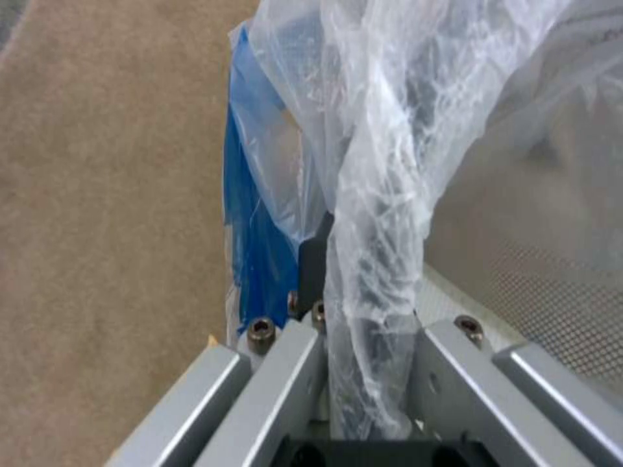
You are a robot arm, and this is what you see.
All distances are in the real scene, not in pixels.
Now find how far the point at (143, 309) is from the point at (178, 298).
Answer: 47 mm
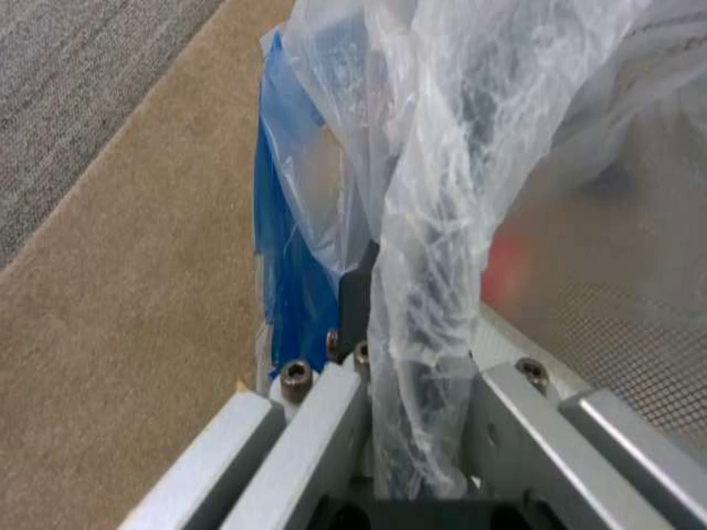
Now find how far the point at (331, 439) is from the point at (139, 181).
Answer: 486 mm
